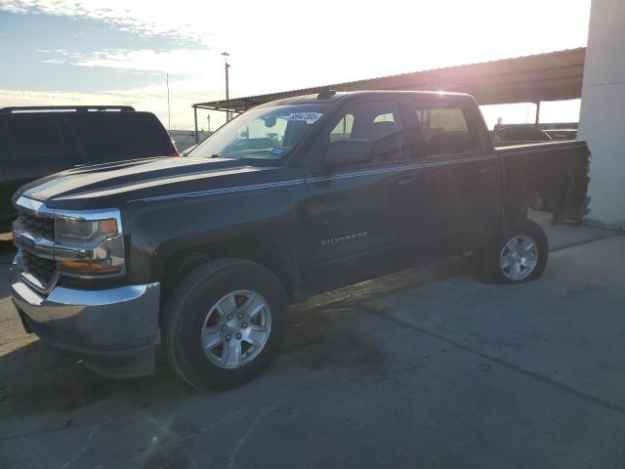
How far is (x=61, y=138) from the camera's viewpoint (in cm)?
728

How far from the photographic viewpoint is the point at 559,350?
3652 mm

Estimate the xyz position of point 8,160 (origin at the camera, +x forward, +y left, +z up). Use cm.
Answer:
(698, 438, 106)

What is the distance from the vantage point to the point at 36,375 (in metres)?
3.47

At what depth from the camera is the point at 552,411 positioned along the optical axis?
2.87 metres

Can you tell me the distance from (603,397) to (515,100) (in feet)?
80.8

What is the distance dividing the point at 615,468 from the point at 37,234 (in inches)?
137

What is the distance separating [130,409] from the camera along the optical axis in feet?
9.95

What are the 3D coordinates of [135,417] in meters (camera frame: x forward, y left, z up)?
(2.94, 1.08, -1.11)

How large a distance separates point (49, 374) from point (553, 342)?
3.79 meters

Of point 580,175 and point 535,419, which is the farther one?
point 580,175

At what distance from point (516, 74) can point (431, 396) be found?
15.9 meters

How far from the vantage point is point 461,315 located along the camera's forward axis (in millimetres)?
4379

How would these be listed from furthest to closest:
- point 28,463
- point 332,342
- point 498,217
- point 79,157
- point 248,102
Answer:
1. point 248,102
2. point 79,157
3. point 498,217
4. point 332,342
5. point 28,463

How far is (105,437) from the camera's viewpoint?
9.04ft

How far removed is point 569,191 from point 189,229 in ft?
14.6

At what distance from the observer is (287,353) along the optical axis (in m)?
3.72

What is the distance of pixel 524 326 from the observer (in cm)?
410

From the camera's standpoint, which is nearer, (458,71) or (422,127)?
(422,127)

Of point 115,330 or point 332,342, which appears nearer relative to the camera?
point 115,330

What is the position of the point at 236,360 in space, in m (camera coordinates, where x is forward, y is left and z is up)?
(3.21, 0.50, -0.83)

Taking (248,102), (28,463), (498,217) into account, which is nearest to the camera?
(28,463)

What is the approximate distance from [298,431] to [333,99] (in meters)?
2.48
